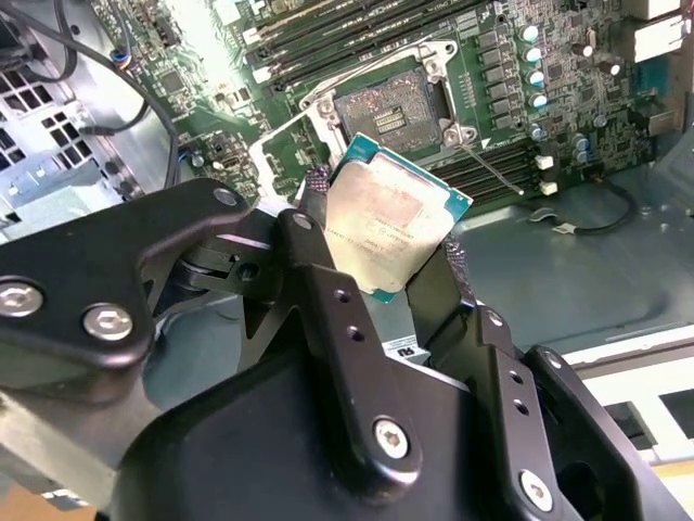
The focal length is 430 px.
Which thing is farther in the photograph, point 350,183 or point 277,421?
point 350,183

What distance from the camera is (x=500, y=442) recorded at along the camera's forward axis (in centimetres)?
7.3

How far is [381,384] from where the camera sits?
2.76 inches

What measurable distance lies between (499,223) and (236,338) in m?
0.209

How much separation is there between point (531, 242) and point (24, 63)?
34.6 cm

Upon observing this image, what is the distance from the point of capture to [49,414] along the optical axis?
57 mm

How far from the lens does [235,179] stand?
310 millimetres

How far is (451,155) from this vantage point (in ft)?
0.964

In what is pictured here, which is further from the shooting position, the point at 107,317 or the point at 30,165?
the point at 30,165

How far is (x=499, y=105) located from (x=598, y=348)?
0.158 metres

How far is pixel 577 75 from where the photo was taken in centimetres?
26.3

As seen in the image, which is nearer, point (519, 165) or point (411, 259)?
point (411, 259)

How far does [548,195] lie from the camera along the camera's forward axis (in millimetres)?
308

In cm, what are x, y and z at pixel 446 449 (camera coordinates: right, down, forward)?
(1.7, 3.3, 7.4)

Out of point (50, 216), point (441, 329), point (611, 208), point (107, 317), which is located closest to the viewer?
point (107, 317)

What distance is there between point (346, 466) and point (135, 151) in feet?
1.043

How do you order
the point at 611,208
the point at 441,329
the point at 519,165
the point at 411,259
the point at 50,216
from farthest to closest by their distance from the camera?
the point at 519,165 > the point at 611,208 > the point at 50,216 > the point at 411,259 > the point at 441,329

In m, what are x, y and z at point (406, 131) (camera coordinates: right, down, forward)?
(0.040, -0.083, 0.283)

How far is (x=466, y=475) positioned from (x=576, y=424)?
0.040 metres

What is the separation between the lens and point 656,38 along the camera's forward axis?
0.738 ft

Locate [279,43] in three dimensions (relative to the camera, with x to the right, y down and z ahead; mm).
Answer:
(-39, -127, 254)

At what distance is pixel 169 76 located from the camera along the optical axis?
271 mm

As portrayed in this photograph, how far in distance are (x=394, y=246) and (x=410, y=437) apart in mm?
90
